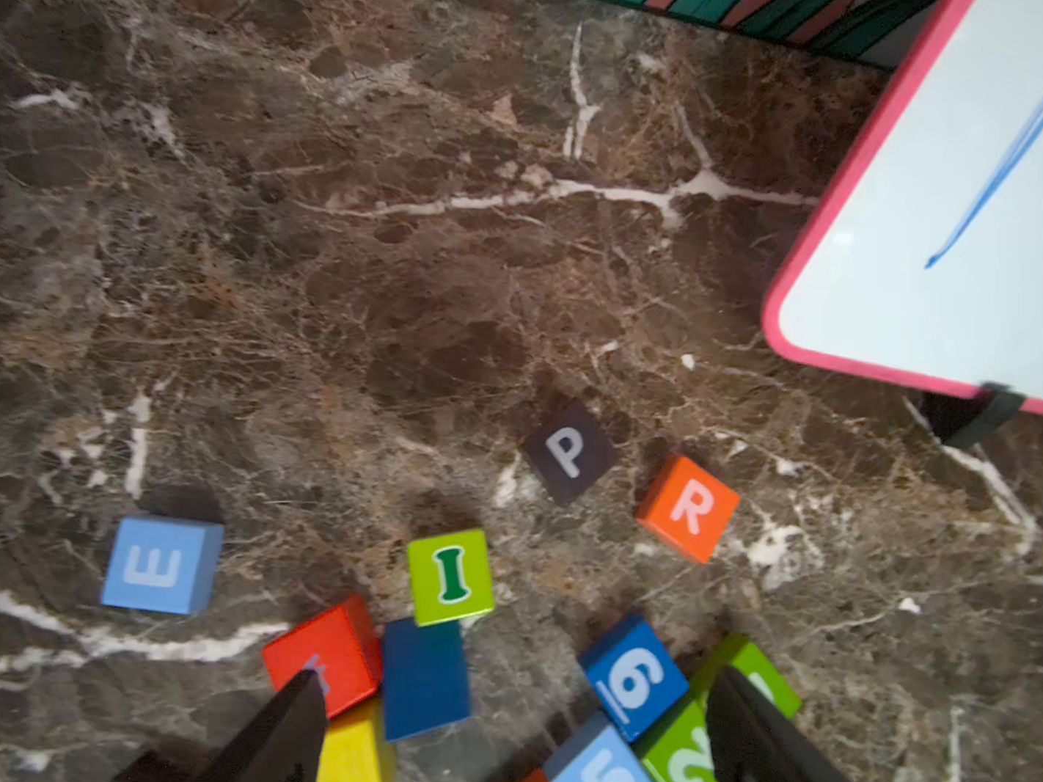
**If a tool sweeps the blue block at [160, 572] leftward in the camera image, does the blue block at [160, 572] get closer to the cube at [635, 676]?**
no

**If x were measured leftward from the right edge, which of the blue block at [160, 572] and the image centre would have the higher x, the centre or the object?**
the object

